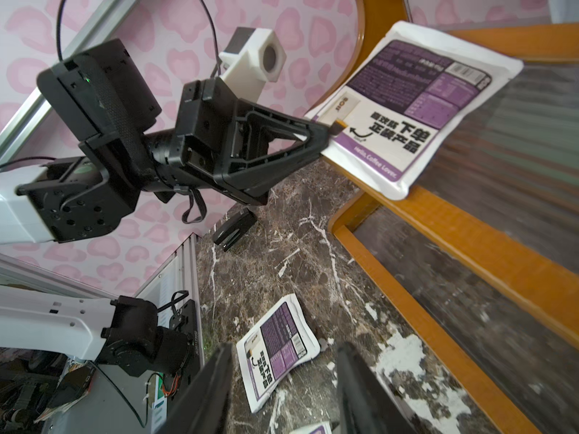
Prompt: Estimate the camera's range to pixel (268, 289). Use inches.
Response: Approximately 16.1 in

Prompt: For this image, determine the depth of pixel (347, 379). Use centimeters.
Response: Approximately 8.0 cm

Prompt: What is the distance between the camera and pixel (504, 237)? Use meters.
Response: Approximately 0.116 m

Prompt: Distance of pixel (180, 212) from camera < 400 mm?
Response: No

